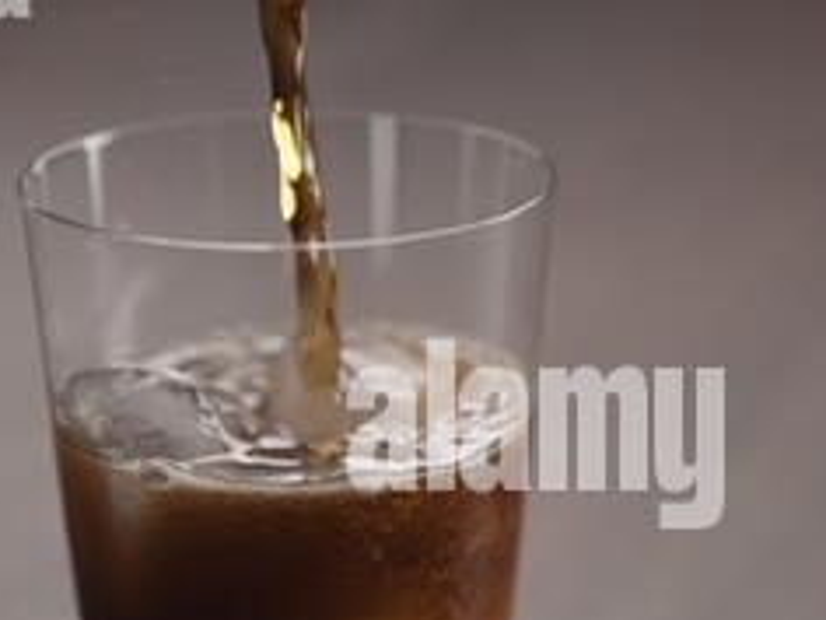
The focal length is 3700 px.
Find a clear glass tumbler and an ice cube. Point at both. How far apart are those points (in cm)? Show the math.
Clear glass tumbler: at (246, 534), depth ~ 57.1 cm
Ice cube: at (145, 415), depth ~ 58.7 cm
Offset across the image ~ 2.5 cm
Depth offset = 58.7 - 57.1 = 1.6 cm
Total distance = sqrt(offset across the image**2 + depth offset**2) = sqrt(2.5**2 + 1.6**2) = 3.0 cm
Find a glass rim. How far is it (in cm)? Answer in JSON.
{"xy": [278, 243], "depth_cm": 59.5}
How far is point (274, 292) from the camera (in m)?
0.621
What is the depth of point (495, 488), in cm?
58.8
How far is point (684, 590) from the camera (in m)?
0.677
